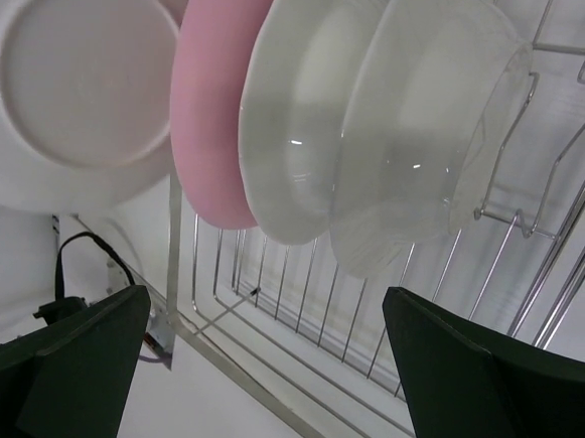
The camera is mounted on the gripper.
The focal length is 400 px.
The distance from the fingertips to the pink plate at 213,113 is 9.7 cm.
